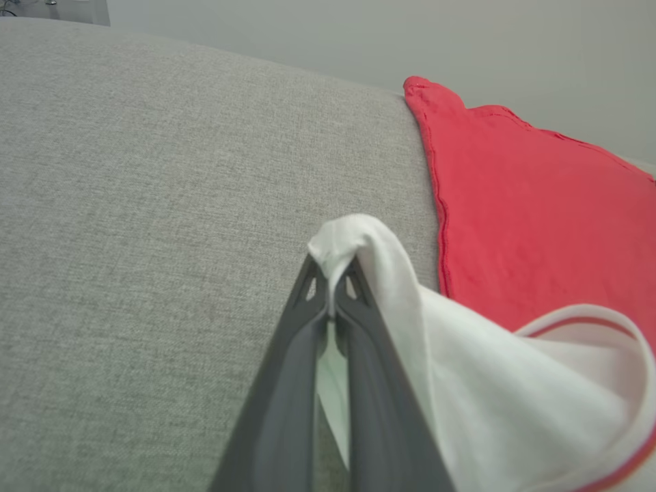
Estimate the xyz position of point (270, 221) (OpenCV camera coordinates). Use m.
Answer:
(-0.029, -0.013, 0.165)

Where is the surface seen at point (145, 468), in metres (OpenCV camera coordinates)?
(-0.055, 0.067, 0.098)

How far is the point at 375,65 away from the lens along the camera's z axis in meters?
0.532

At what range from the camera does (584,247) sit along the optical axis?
215 millimetres

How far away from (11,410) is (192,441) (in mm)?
56

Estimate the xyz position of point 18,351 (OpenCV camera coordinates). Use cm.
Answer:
(-10.4, 3.6, 10.6)

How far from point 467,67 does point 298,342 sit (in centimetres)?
59.7

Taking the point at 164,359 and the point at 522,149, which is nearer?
the point at 164,359

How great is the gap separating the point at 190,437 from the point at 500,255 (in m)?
0.171

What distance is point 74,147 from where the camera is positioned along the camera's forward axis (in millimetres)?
166

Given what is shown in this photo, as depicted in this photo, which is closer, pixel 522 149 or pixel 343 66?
pixel 522 149

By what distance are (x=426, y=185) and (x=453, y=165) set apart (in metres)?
0.038

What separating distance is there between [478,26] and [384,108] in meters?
0.335

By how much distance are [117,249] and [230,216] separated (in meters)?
0.050

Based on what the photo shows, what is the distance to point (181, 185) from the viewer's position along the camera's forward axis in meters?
0.166

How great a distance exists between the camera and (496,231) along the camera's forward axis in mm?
199

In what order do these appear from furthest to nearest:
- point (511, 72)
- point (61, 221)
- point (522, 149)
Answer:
point (511, 72) > point (522, 149) > point (61, 221)

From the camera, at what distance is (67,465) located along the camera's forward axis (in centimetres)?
9.3

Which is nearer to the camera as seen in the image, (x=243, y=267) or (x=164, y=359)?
(x=164, y=359)

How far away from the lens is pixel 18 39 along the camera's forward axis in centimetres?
23.3

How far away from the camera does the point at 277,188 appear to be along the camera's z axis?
0.180m

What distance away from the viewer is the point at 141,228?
0.475 feet

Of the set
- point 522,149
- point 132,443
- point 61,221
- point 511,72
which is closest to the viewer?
point 132,443
